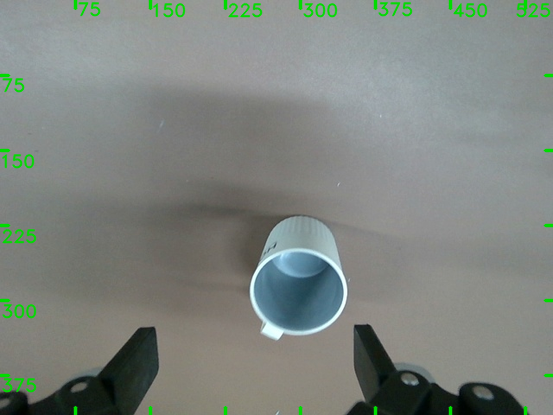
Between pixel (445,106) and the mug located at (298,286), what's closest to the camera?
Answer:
Pixel (445,106)
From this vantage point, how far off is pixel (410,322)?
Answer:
About 38.9 centimetres
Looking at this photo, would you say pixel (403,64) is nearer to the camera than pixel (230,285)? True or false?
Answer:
True
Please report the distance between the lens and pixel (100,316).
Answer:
About 43.2 centimetres
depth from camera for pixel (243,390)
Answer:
About 44.5 centimetres
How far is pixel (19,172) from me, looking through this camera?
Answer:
About 38.1 centimetres
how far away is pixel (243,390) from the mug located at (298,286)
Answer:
About 18.9 centimetres
